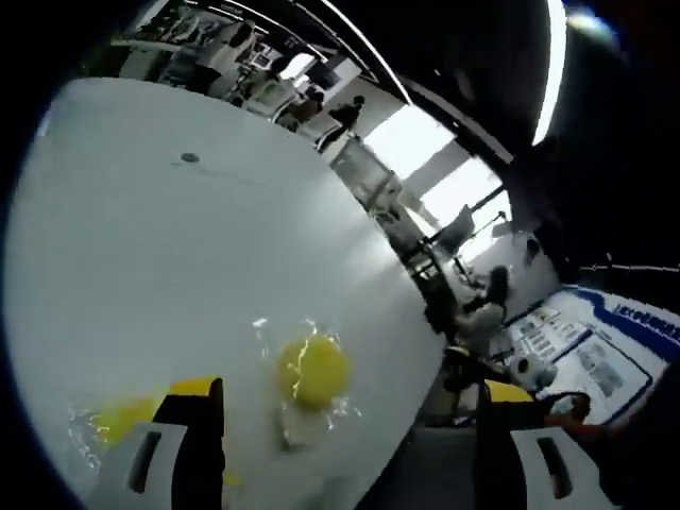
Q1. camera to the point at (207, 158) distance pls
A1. 0.332 m

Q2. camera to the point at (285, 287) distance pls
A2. 0.314 m

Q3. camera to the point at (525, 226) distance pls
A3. 0.868 m

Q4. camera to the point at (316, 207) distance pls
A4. 0.562 m

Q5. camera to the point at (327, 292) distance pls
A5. 0.382 m

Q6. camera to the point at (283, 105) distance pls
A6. 1.657 m

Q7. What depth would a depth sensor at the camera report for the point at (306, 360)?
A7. 0.217 m

